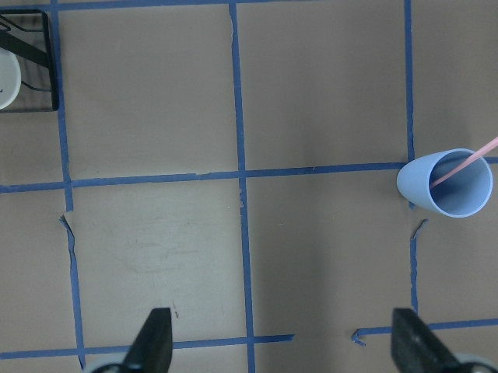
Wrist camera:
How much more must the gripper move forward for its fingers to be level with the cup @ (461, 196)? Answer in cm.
29.7 cm
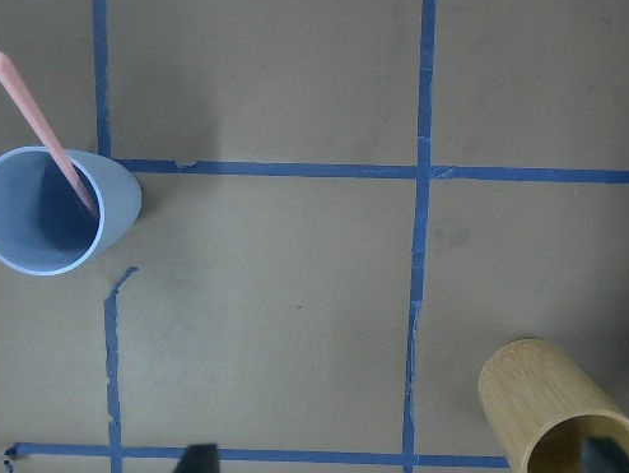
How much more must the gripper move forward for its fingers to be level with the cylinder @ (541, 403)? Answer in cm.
20.8 cm
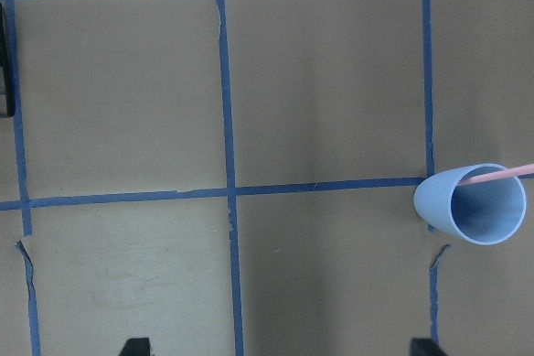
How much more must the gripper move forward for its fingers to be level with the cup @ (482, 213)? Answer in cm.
30.7 cm
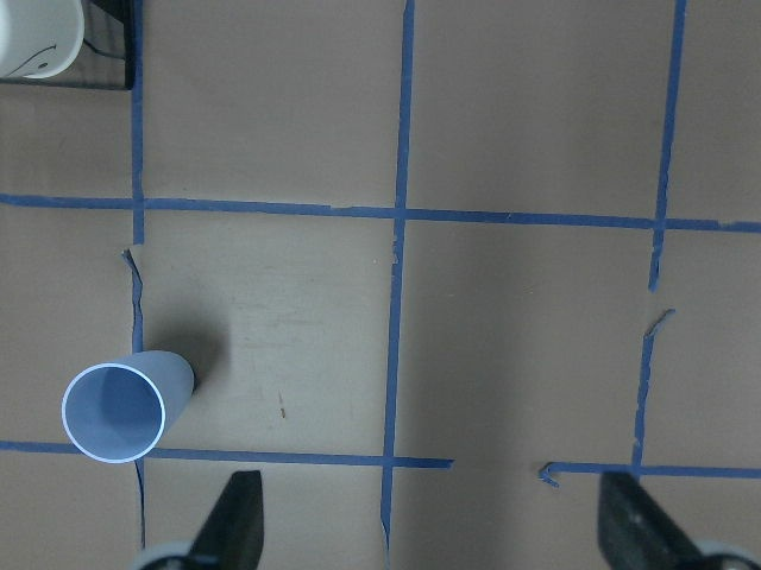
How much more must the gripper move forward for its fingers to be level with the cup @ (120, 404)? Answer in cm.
31.9 cm
